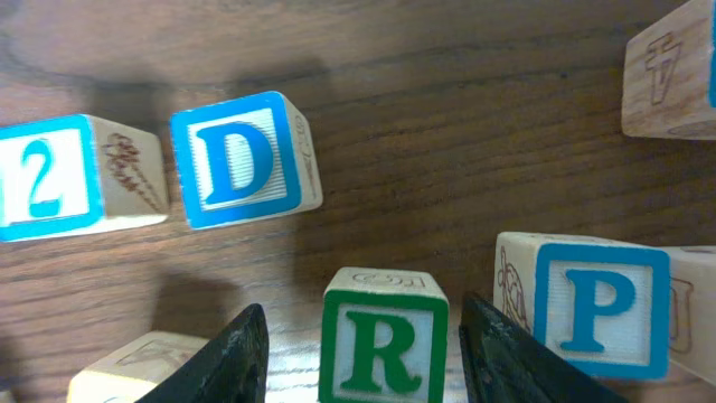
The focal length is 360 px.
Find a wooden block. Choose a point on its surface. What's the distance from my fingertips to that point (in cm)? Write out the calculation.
Where the fingertips would meet: pixel (353, 333), depth: about 9.5 cm
Wooden block: pixel (83, 185), depth: about 9.3 cm
Forward = object depth - fingertip depth = 9.3 - 9.5 = -0.2 cm
Right of the fingertips: about -7.0 cm
Down from the fingertips: about -3.9 cm
Straight-line distance = sqrt(forward^2 + right^2 + down^2) = sqrt((-0.2)^2 + (-7.0)^2 + (-3.9)^2) = 8.0 cm
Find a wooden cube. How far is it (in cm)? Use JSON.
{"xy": [120, 378], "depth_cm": 9.2}
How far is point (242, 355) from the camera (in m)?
0.078
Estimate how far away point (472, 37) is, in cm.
11.6
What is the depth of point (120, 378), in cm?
9.2
